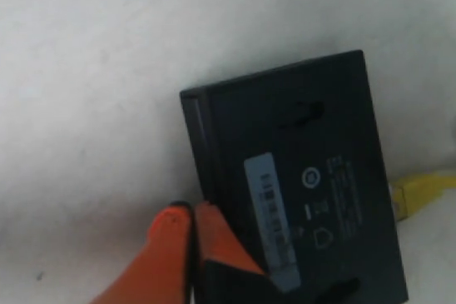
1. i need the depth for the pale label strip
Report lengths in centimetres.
About 11.1 cm.
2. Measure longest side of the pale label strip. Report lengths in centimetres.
About 3.8 cm.
